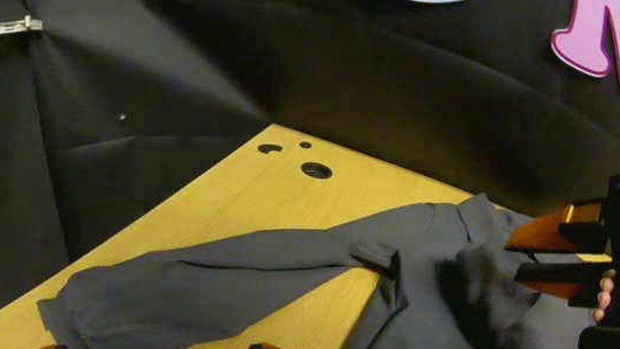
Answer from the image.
[INFO] which farther the spot at (311, 147) or the table at (222, 224): The spot at (311, 147).
[INFO] depth to the spot at (235, 53): 26 in.
[INFO] the spot at (176, 124) or the spot at (206, 278) in front: The spot at (206, 278).
[INFO] depth reading for the spot at (88, 20): 21 in.
[INFO] farther object (the spot at (124, 84) | the spot at (217, 120)): The spot at (217, 120).
[INFO] spatial distance the table at (222, 224) to the spot at (235, 53): 15 in.
